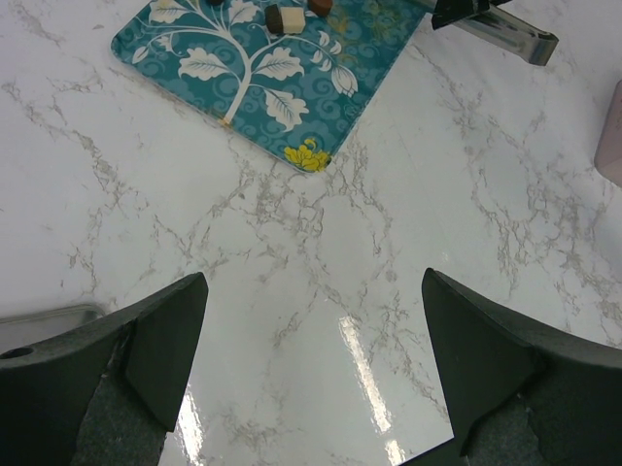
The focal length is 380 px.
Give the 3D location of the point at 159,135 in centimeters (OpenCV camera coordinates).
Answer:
(-16.3, -10.3, 39.3)

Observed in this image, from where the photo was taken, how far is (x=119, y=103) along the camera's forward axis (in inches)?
15.54

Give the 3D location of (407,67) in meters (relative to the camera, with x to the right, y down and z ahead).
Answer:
(0.116, -0.213, 0.482)

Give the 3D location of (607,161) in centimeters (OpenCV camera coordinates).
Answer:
(37.3, -9.3, 48.1)

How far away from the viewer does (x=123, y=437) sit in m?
0.087

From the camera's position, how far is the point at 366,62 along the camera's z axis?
46.6 centimetres

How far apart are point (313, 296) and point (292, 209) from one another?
0.093 meters

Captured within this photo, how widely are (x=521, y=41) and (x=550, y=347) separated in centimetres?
39.6

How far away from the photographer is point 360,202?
0.417 meters

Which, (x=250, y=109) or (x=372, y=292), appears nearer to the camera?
(x=372, y=292)

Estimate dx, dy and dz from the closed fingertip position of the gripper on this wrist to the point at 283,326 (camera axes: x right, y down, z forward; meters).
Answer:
(-0.030, 0.070, 0.216)

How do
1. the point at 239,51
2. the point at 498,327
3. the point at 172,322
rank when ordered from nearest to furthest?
the point at 498,327 < the point at 172,322 < the point at 239,51

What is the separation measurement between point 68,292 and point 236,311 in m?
0.149

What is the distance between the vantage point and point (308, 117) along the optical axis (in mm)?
429

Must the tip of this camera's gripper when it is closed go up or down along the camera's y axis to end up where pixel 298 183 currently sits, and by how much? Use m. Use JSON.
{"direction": "up", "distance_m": 0.074}

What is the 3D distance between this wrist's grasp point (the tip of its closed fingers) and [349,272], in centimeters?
24.7

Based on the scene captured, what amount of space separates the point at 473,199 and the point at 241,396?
1.089 ft

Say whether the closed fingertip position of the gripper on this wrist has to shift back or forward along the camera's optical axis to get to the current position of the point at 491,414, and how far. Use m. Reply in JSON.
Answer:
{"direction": "back", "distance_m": 0.060}

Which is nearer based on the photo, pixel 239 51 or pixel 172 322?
pixel 172 322

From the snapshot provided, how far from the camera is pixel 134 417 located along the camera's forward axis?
0.299 ft

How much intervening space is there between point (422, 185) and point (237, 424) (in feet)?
1.026

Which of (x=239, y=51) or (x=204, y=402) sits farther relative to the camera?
(x=239, y=51)

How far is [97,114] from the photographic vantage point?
38.7 centimetres

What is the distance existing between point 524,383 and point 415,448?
0.336 metres

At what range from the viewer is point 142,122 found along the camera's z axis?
1.291ft

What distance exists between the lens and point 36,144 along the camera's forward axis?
367 mm

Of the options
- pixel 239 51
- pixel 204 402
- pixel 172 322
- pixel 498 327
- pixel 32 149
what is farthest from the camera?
pixel 239 51
